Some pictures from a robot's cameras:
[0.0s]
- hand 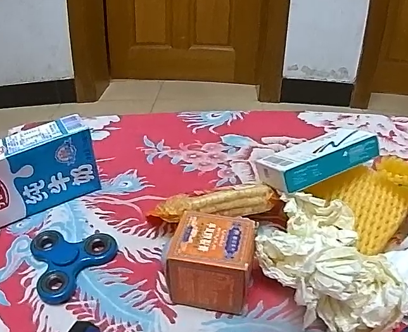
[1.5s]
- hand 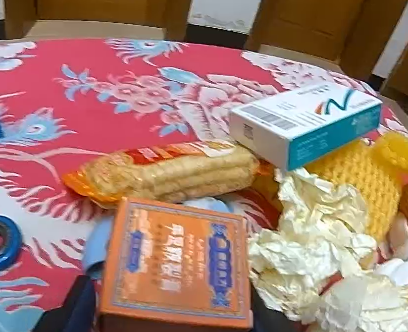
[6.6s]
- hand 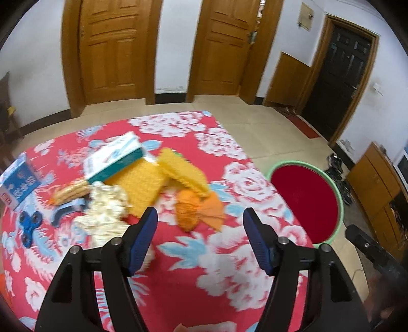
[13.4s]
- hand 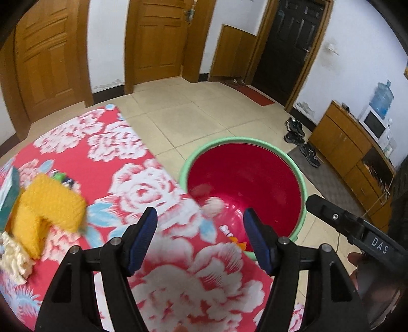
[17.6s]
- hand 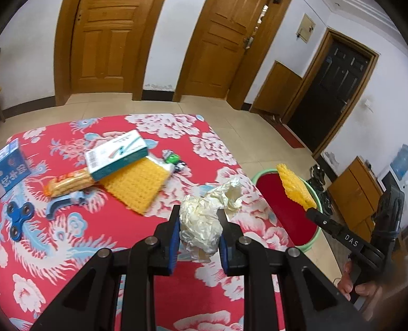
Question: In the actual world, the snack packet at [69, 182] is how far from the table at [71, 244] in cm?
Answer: 8 cm

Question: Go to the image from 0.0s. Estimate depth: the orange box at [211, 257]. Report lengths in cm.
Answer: 22 cm

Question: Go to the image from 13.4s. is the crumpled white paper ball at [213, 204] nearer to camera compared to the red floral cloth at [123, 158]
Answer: nope

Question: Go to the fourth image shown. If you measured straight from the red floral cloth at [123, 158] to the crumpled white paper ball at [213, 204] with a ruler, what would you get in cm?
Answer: 29 cm

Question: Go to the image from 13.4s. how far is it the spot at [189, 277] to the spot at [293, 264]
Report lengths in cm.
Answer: 12 cm

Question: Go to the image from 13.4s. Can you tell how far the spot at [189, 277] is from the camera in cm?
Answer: 13 cm

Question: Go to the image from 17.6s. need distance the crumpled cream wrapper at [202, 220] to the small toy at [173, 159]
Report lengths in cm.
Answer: 19 cm

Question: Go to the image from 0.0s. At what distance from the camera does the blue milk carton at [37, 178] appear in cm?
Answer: 32 cm

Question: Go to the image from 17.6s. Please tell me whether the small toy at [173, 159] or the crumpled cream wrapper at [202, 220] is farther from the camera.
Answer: the small toy

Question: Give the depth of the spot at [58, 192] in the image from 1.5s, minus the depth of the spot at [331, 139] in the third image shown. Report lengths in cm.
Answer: -155 cm

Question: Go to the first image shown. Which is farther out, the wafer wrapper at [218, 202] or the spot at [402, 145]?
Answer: the spot at [402, 145]

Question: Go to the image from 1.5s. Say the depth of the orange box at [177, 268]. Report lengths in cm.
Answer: 10 cm

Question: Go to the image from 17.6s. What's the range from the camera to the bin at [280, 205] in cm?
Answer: 50 cm

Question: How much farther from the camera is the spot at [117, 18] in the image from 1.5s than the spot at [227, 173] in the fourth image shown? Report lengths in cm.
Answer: 123 cm

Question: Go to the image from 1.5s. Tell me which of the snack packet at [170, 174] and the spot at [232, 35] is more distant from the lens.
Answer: the spot at [232, 35]

